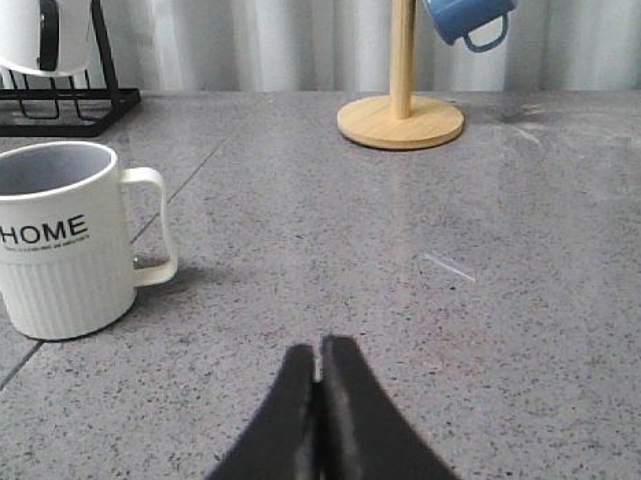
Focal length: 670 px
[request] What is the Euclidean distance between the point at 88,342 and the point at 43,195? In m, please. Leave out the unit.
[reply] 0.096
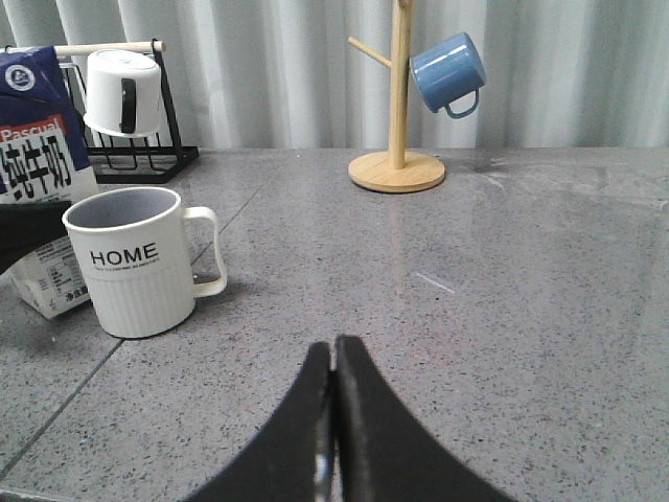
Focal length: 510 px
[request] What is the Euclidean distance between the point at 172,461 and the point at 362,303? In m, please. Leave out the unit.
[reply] 0.188
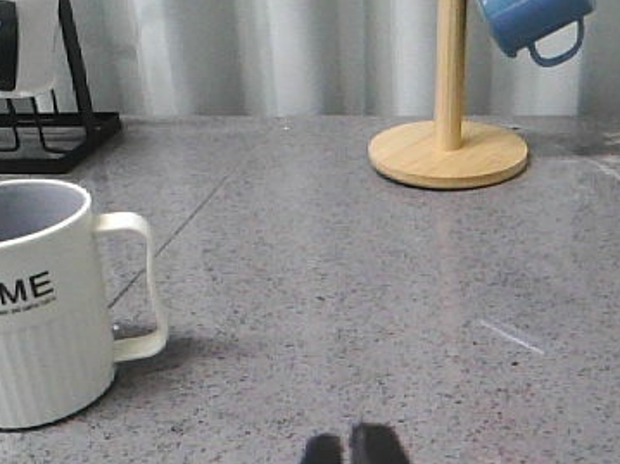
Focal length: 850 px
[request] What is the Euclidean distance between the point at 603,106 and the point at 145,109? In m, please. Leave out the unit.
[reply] 0.448
